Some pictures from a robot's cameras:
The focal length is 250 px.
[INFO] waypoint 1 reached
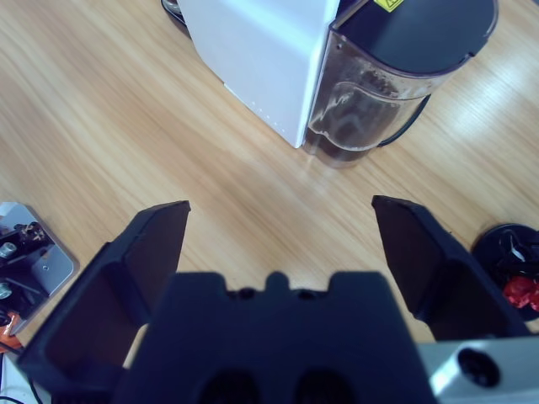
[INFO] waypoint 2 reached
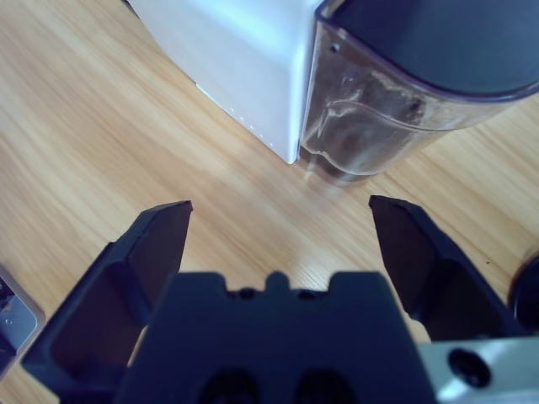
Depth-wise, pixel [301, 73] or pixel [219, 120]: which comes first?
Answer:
Pixel [301, 73]
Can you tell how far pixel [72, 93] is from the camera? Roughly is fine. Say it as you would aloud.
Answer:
Twenty-six centimetres
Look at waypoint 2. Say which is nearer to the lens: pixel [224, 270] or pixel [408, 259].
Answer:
Pixel [408, 259]
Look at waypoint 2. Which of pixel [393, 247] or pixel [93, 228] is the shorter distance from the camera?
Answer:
Pixel [393, 247]
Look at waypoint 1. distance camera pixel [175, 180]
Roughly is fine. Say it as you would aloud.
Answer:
Thirty centimetres
